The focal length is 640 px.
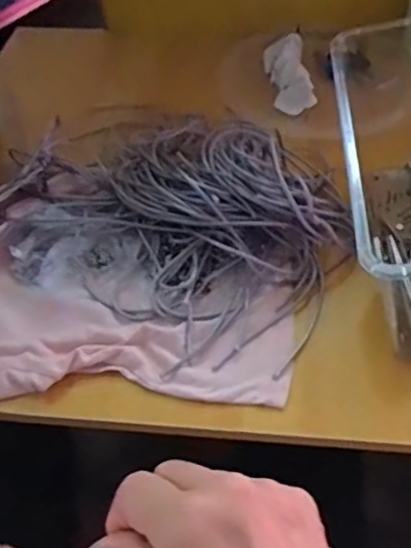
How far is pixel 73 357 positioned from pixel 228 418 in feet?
0.448

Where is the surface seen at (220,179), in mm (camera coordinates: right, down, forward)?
(13, -84, 574)

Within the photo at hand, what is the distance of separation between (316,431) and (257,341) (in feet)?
0.304

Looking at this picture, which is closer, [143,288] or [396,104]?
[143,288]

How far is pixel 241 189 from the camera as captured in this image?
0.577 m

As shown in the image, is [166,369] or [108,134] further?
[108,134]

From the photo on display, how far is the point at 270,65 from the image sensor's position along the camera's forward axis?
78.3 cm

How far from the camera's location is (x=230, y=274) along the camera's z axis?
582 millimetres

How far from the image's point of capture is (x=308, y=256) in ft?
1.881

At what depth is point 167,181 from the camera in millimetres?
603

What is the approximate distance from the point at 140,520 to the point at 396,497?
0.729 meters

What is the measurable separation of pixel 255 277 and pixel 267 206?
0.220ft

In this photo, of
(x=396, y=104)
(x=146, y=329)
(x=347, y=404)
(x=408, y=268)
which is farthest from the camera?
(x=396, y=104)

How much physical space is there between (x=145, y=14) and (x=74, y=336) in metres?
0.491

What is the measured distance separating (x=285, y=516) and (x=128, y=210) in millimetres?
416

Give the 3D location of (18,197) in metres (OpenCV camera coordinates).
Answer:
(-0.179, -0.073, 0.629)

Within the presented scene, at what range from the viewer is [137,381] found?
1.680ft

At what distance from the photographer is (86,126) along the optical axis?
73.7cm

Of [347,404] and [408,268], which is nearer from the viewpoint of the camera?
[408,268]

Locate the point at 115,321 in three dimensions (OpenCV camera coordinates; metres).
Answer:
(-0.077, 0.041, 0.553)

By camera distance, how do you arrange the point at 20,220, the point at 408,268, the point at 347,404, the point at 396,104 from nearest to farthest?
the point at 408,268
the point at 347,404
the point at 20,220
the point at 396,104

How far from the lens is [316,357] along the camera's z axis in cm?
52.1

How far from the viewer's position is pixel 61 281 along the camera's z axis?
582 millimetres
